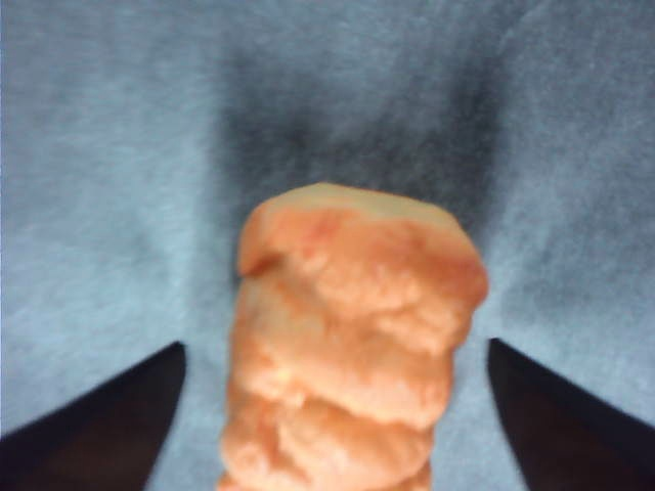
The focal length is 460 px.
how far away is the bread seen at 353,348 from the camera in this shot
Around 0.090 m
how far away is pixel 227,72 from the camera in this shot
Around 0.121 m
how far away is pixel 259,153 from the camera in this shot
Around 0.128 m
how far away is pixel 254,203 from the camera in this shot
Around 0.132 m
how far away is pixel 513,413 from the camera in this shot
Around 0.106 m
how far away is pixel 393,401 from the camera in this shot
Around 0.089 m
